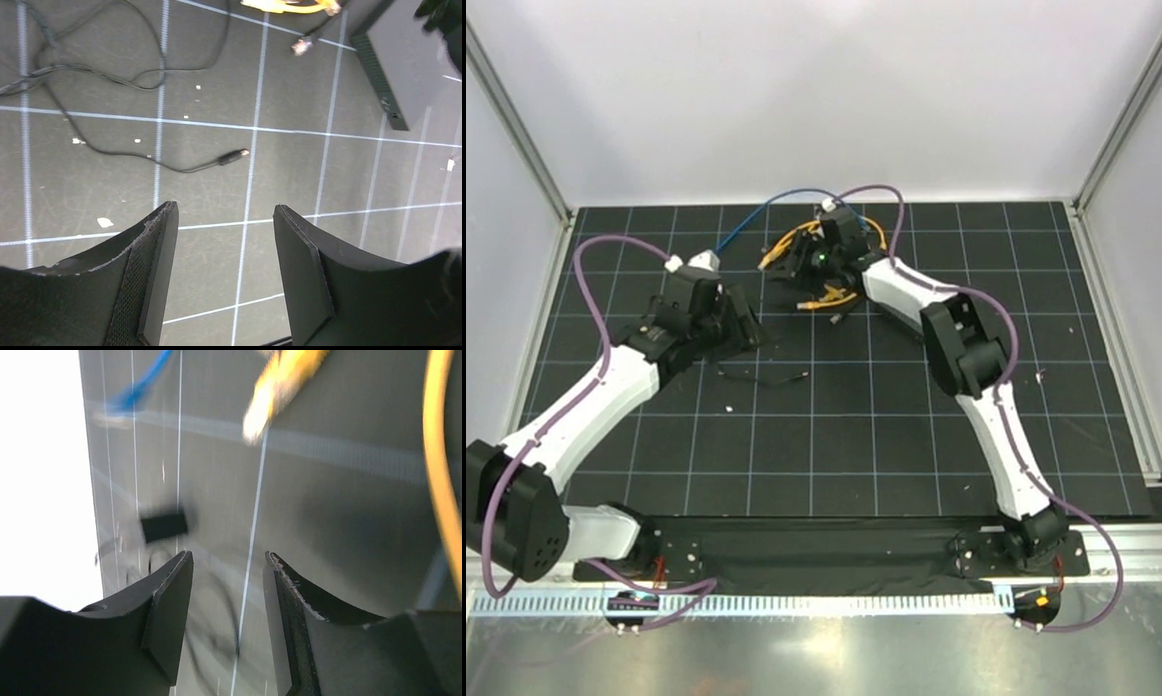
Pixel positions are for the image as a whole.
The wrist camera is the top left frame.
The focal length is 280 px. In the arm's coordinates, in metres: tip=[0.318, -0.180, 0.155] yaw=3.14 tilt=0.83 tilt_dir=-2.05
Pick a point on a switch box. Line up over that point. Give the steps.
Switch box: at (415, 65)
Where the gripper would land: (160, 171)
Offset right in the image ≈ 0.333 m
Offset up in the image ≈ 0.126 m
Image right, in the arm's axes = (cos(yaw), sin(yaw)) = (cos(3.14), sin(3.14)) = (-1.000, 0.002)
Image up, in the arm's axes = (-sin(yaw), cos(yaw)) = (-0.002, -1.000)
Move = offset right · image right + offset up · image up = 0.333 · (-1.000, 0.002) + 0.126 · (-0.002, -1.000) = (-0.333, -0.125) m
Target = tip + move = (0.318, -0.180) + (-0.333, -0.125) = (-0.015, -0.305) m
Distance to move = √((-0.333)² + (-0.125)²) = 0.356 m
Lined up before moving (within 0.02 m)? 0.356 ≥ 0.02, so no
